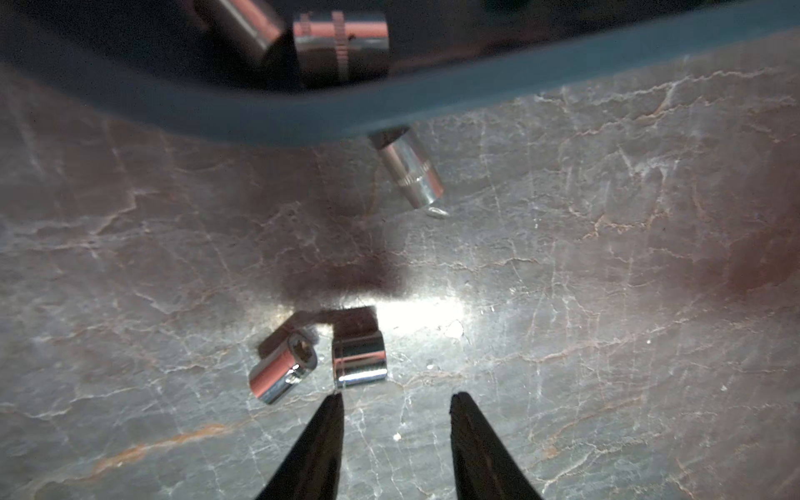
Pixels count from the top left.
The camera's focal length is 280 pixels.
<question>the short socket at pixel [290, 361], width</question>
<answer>15 mm</answer>
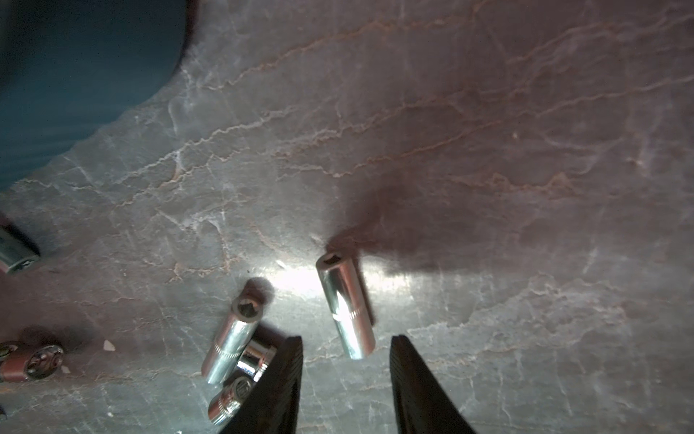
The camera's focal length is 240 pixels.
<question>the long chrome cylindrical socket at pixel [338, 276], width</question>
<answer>16 mm</answer>
